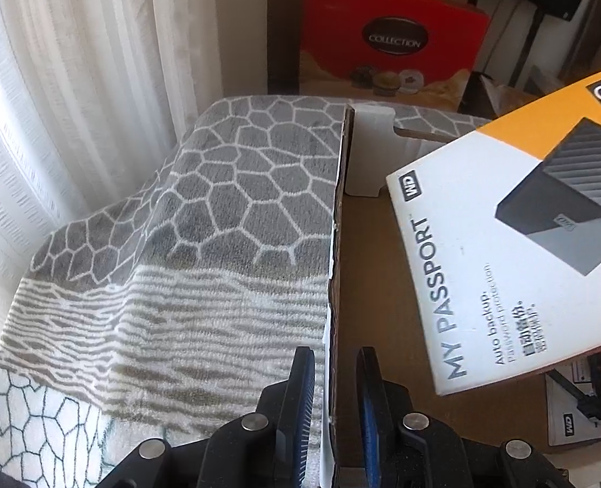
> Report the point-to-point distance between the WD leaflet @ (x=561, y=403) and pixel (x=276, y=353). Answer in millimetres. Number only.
154
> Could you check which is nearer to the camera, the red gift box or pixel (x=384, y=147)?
pixel (x=384, y=147)
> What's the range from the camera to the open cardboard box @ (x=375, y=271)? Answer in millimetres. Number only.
174
